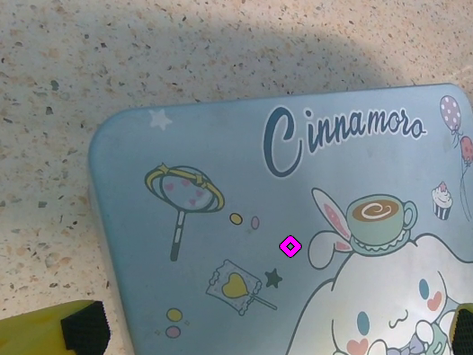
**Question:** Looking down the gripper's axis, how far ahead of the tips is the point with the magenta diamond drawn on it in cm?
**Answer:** 2.2 centimetres.

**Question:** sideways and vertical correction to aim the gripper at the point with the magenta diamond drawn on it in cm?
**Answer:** 0.4 centimetres to the right, 0.8 centimetres up.

